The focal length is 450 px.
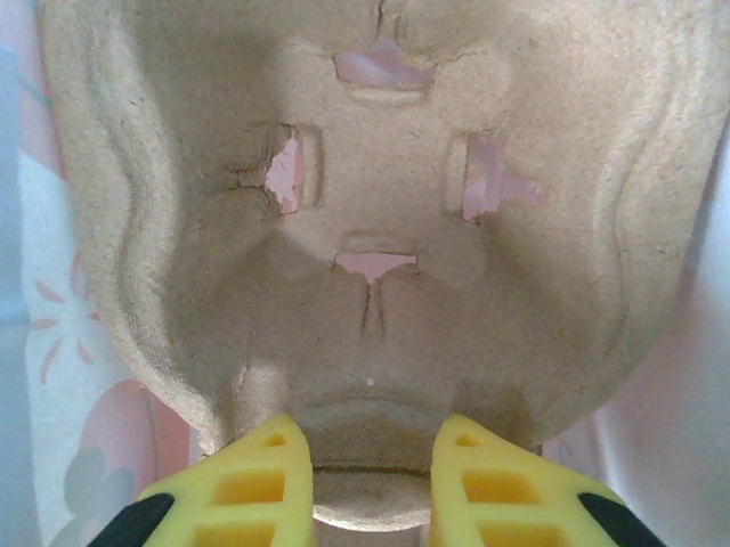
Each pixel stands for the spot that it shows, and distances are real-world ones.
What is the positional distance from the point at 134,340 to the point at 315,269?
0.041m

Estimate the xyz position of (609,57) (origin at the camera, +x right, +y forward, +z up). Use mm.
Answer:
(37, 67, 33)

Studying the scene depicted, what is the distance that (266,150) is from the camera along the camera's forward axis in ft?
0.301

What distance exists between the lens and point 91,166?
68 mm

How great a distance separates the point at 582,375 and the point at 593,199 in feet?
0.107

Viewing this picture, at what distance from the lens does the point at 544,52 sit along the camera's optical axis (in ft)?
0.237

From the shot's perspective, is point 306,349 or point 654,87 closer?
point 654,87

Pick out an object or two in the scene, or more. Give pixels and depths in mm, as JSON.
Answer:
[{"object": "brown pulp cup carrier", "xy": [376, 171], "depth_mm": 95}]

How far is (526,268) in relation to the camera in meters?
0.092

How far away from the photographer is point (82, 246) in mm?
72

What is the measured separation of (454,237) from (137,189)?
0.064 metres

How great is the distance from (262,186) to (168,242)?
0.026 m

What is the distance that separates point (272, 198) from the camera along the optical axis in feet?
0.315

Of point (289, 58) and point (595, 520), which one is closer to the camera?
point (595, 520)

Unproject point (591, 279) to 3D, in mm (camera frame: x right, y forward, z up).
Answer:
(40, 79, 0)

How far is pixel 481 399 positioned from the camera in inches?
3.54

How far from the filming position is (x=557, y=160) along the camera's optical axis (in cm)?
8.0
